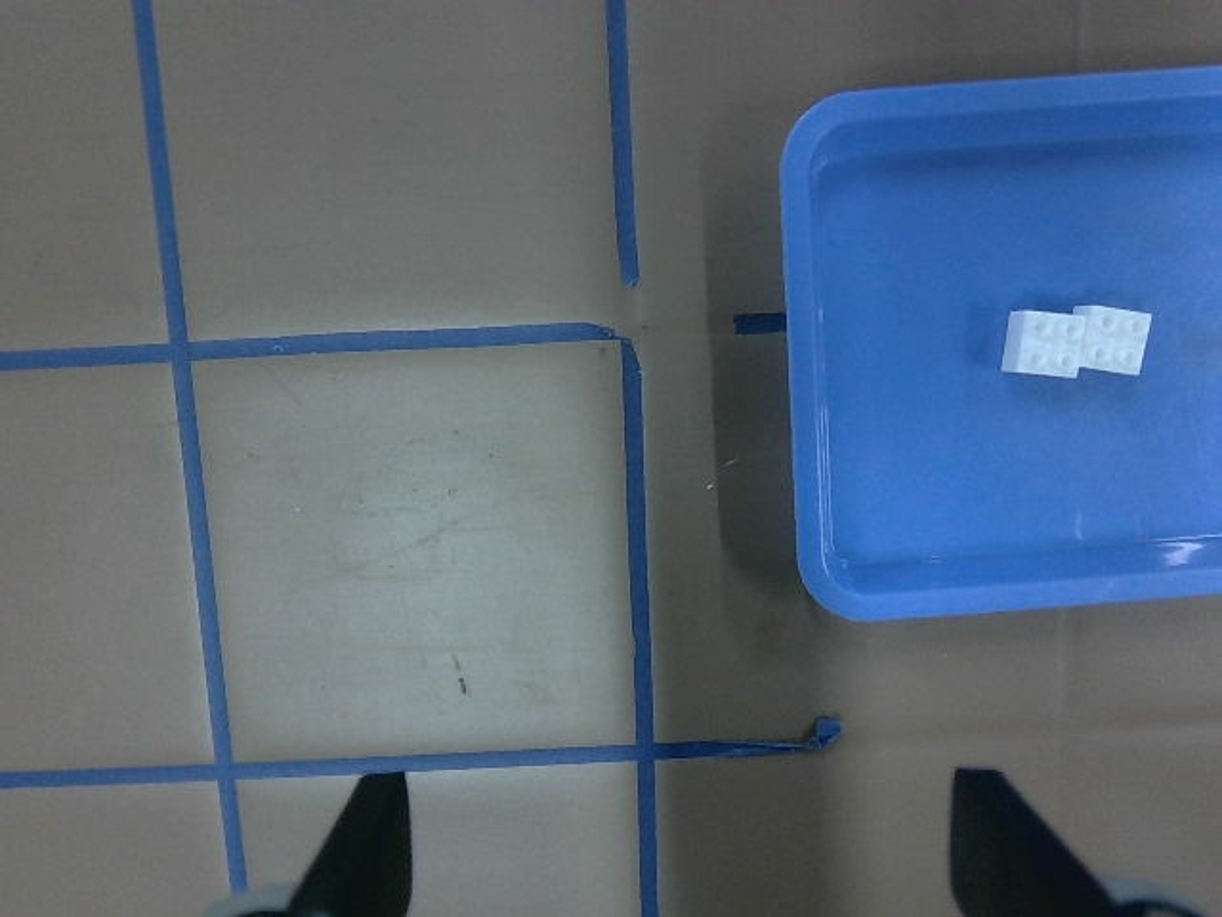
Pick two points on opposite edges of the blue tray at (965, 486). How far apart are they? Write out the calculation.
Real span ≈ 26.6 cm
Opposite edges: (999, 82), (1023, 609)
Span in pixels = √((1023 − 999)² + (609 − 82)²) = 528 px
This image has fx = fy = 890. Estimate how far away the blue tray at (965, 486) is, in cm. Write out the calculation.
Distance = focal length × real span / span in pixels = 890 × 26.6 / 528 = 44.8 cm
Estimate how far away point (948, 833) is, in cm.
51.7
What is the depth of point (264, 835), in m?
0.512
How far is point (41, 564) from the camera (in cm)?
48.9
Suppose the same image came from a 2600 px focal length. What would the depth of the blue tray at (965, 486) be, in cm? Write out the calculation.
Distance = focal length × real span / span in pixels = 2600 × 26.6 / 528 = 131.0 cm
